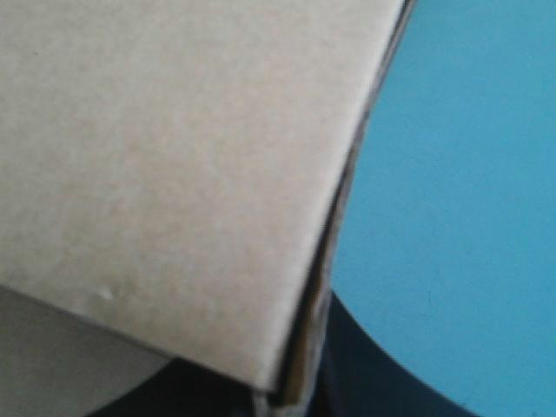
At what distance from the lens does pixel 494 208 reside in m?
0.264

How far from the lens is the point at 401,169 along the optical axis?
271 millimetres

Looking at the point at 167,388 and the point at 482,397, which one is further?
the point at 482,397

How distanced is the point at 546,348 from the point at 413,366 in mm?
74

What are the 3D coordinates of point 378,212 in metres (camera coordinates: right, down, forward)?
(0.062, 0.015, 0.262)

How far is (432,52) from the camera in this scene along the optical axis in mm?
299

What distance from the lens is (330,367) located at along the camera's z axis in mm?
74

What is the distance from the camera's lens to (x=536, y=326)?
241mm

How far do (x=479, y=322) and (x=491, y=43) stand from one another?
190mm

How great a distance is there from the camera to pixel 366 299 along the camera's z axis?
0.244m

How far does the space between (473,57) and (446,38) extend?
2.3 cm

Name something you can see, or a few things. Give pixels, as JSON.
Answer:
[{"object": "board", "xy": [174, 157]}]

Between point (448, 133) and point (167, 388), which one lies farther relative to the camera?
point (448, 133)

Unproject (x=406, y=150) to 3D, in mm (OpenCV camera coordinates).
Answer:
(83, -24, 276)

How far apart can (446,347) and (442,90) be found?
0.534 ft

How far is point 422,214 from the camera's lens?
0.859 ft

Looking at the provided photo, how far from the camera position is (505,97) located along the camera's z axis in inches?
11.36
